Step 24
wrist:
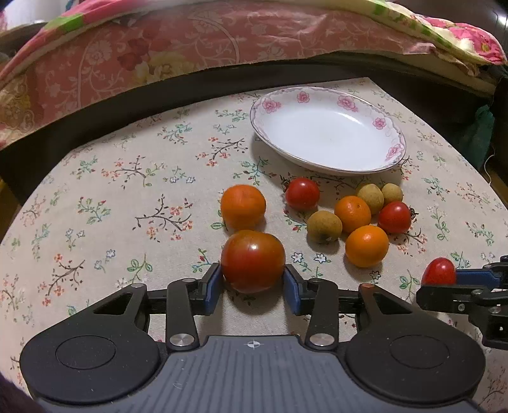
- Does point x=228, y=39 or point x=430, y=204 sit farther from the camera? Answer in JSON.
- {"estimate": "point x=228, y=39"}
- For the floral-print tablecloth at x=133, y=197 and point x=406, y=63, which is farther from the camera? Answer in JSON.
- {"estimate": "point x=406, y=63"}
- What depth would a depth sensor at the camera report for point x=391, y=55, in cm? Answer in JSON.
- {"estimate_cm": 35.6}
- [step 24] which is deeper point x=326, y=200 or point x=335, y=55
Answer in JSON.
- {"estimate": "point x=335, y=55"}
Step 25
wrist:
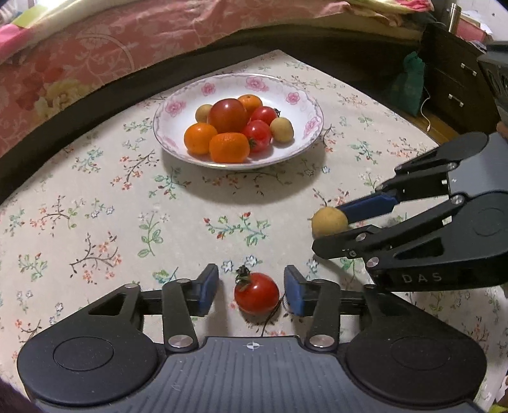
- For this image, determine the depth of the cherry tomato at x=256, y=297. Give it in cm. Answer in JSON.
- {"estimate_cm": 13.8}
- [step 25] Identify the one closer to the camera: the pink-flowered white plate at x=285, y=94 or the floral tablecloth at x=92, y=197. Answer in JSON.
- {"estimate": "floral tablecloth"}
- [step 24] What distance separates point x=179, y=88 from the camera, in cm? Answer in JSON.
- {"estimate_cm": 30.4}
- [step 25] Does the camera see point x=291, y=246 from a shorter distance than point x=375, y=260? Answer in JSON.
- {"estimate": false}
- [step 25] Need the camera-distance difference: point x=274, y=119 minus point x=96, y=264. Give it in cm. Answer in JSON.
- {"estimate_cm": 6.5}
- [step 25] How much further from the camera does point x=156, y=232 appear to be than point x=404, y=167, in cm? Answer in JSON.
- {"estimate_cm": 3.2}
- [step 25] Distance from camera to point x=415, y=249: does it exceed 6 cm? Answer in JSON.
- {"estimate": true}
